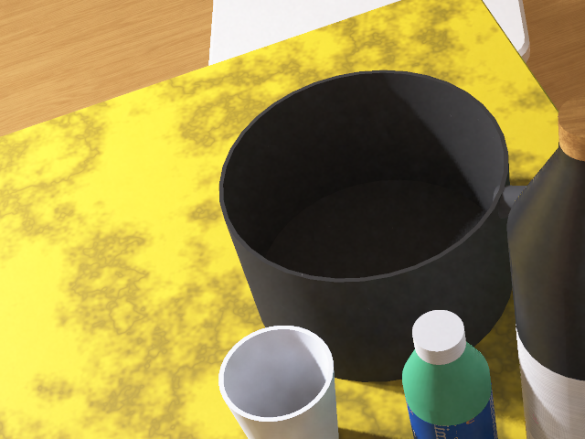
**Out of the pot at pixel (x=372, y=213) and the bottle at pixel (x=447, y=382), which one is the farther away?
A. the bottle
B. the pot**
B. the pot

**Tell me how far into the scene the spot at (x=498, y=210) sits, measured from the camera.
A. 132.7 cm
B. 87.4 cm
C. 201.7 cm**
B. 87.4 cm

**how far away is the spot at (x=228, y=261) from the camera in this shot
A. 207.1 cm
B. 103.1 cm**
B. 103.1 cm

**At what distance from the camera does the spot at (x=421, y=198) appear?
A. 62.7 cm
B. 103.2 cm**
B. 103.2 cm

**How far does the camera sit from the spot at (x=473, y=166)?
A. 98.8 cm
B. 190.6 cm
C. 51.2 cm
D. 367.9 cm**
A. 98.8 cm

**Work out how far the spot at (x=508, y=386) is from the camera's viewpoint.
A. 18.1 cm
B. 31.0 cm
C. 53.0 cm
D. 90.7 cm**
D. 90.7 cm

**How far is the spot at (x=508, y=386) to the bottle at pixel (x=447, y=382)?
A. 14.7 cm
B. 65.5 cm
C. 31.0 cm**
A. 14.7 cm

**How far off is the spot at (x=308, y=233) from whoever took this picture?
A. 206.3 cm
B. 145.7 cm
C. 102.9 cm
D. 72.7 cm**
C. 102.9 cm

